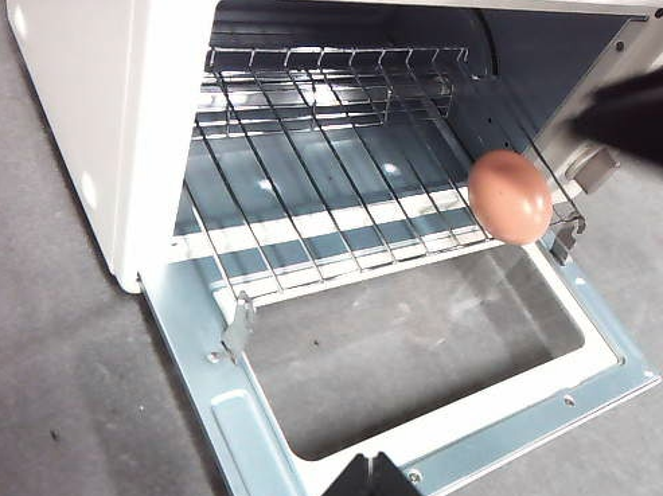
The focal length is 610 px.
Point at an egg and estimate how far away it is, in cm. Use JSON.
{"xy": [510, 194], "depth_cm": 34.1}
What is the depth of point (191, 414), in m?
0.324
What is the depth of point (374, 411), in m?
0.366
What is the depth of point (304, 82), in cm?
46.6
